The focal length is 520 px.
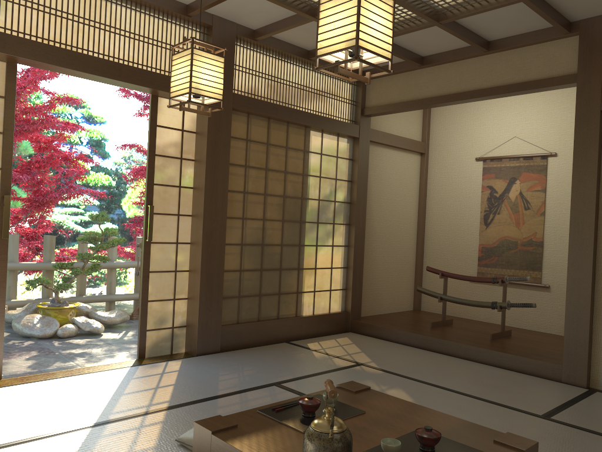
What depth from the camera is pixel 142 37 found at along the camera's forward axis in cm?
422

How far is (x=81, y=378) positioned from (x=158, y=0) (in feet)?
9.79

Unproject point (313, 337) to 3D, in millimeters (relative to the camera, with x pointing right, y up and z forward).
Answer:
(134, -1185, 5545)

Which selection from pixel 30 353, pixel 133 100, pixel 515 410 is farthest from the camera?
pixel 133 100

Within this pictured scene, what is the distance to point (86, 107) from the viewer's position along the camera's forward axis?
10.1 m

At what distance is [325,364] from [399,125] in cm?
343

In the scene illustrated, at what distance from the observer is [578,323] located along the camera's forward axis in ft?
13.9

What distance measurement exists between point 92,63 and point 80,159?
3881mm

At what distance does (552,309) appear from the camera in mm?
5748

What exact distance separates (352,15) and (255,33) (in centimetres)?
314

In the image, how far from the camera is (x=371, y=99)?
19.6ft

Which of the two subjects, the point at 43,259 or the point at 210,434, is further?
the point at 43,259

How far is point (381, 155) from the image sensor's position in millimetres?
6383

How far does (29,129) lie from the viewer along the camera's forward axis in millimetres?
6522

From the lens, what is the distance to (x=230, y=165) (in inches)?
191

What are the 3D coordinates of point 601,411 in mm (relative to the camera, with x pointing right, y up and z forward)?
(2076, -1283, 3607)

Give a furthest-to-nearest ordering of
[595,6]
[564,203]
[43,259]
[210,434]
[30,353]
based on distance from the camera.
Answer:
[43,259]
[564,203]
[30,353]
[595,6]
[210,434]

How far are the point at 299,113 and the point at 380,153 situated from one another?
1.45 meters

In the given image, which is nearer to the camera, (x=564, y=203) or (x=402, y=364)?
(x=402, y=364)

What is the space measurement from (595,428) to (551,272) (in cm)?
276

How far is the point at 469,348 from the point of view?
493 cm

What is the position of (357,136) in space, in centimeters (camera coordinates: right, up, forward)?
(64, 102, 595)

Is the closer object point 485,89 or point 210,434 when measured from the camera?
point 210,434
